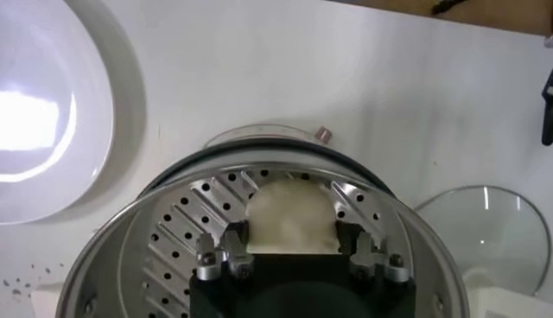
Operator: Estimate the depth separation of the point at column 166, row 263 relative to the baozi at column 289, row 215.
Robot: 38 millimeters
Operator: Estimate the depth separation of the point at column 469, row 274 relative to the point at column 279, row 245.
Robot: 201 millimeters
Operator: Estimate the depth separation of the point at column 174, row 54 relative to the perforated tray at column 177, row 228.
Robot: 96 millimeters
